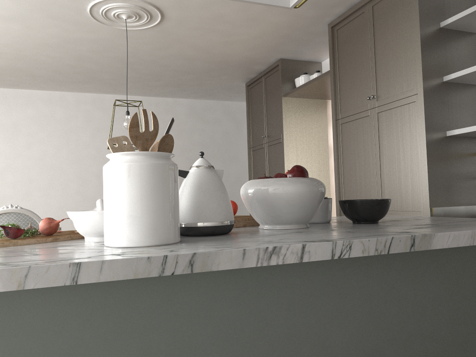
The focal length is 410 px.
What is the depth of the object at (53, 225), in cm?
114.5
